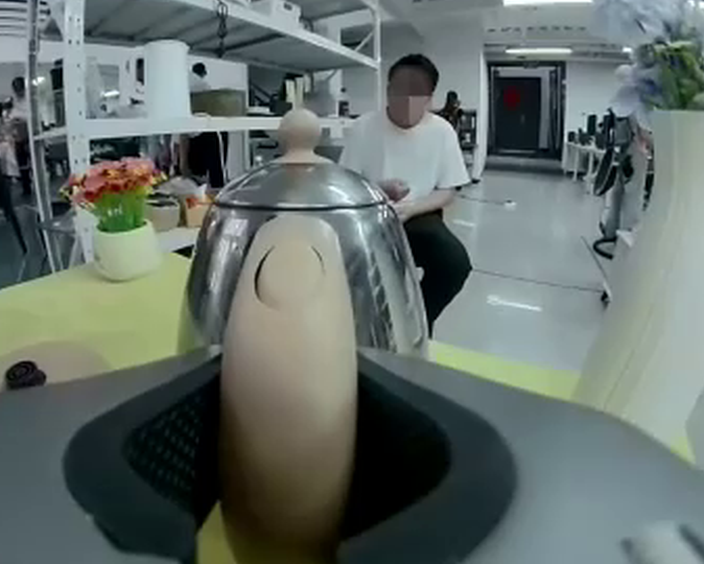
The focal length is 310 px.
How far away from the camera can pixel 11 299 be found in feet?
1.046

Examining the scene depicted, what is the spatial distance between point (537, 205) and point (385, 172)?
127.70 inches

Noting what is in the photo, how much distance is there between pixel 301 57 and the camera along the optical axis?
5.032 ft

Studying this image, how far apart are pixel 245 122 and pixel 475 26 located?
505.4cm

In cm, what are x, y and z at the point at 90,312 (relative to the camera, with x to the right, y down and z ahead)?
(-33.4, 6.0, 34.0)

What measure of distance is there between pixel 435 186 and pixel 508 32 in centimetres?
517.1

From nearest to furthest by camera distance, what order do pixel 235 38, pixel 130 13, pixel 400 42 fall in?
1. pixel 130 13
2. pixel 235 38
3. pixel 400 42

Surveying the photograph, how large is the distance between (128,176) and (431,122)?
4.097 ft

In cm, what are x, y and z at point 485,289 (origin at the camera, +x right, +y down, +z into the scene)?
(88.3, 7.1, 211.2)

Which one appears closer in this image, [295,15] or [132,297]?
[132,297]

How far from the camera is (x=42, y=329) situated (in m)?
0.289

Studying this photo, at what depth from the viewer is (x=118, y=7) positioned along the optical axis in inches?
22.64

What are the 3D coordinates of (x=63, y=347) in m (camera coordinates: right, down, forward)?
(-0.290, 0.089, 0.258)

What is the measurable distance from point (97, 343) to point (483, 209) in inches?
155.71

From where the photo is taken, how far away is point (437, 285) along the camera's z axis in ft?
3.924

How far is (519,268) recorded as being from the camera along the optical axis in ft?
7.711

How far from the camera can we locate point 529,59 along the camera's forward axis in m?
4.281

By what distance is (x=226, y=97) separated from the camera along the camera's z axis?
3.056ft

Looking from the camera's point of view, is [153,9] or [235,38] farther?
[235,38]

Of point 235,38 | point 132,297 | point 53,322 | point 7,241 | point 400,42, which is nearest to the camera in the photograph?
point 53,322

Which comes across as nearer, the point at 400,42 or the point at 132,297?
the point at 132,297

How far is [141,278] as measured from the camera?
0.430 m

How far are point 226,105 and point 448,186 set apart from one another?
0.993 meters
